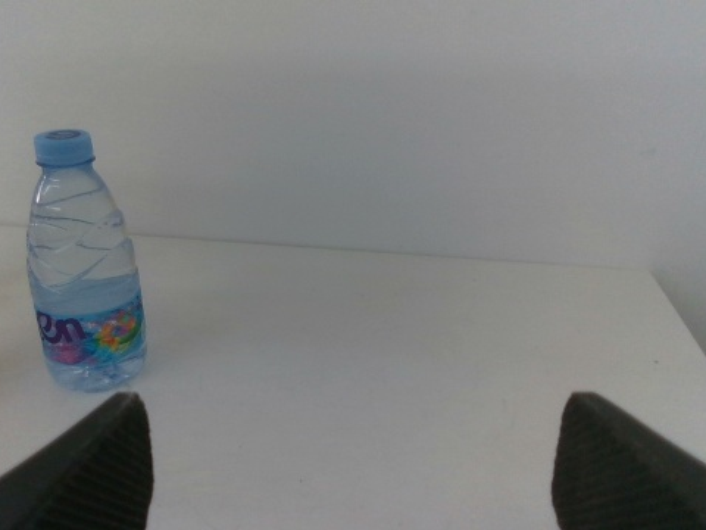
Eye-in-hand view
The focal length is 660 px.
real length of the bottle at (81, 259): 0.167 m
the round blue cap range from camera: 0.383 m
